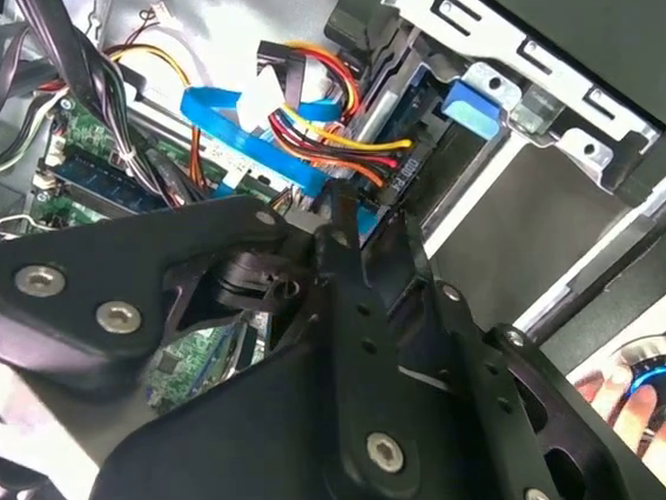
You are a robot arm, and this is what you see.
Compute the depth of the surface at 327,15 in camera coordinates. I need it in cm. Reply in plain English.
Its depth is about 26.4 cm.
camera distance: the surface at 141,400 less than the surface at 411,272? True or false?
true
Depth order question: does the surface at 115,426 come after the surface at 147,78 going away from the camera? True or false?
false
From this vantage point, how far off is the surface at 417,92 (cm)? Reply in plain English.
14.4 cm from the camera.
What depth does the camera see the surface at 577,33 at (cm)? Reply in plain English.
It's 10.7 cm away.
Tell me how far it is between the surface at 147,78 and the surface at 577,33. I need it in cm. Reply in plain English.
Roughly 25.1 cm in a straight line.
